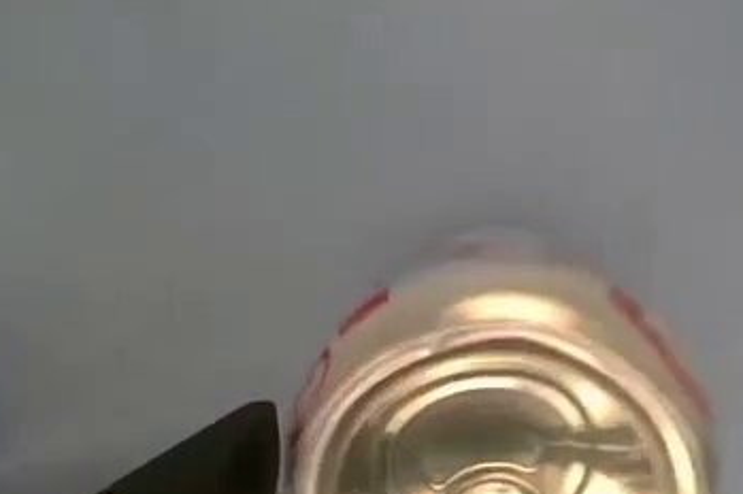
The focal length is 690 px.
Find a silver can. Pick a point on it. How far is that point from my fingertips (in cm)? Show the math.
Where the fingertips would meet: at (523, 450), depth ≈ 10.9 cm
Silver can: at (503, 422), depth ≈ 9.6 cm
Forward = object depth − fingertip depth = 9.6 − 10.9 = -1.3 cm
Right of the fingertips ≈ -0.4 cm
Down from the fingertips ≈ -0.6 cm
Total distance = √(forward² + right² + down²) = √((-1.3)² + (-0.4)² + (-0.6)²) = 1.5 cm
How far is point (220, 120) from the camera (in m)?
0.219
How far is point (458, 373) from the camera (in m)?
0.094
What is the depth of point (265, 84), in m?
0.216
